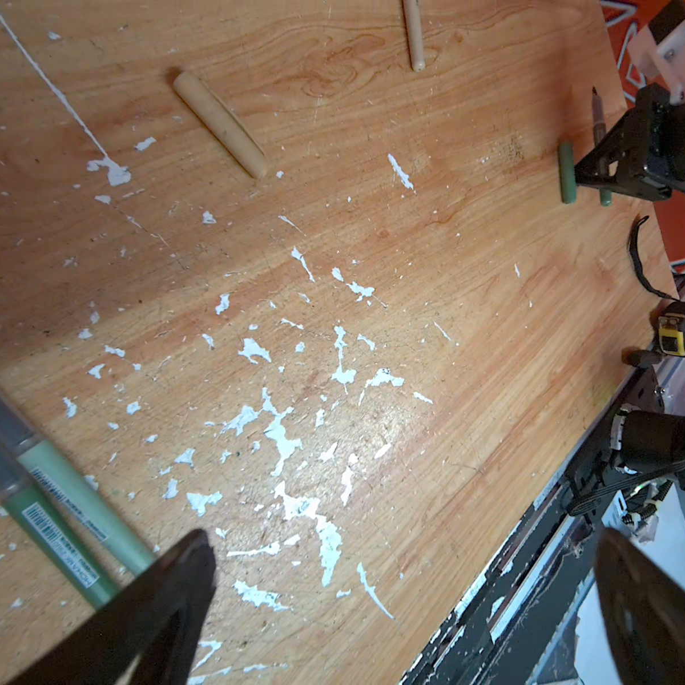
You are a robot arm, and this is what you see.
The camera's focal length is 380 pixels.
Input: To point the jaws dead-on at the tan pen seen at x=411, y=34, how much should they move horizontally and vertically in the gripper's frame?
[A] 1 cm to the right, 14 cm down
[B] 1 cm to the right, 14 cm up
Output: B
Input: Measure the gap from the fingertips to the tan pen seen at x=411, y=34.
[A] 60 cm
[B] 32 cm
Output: B
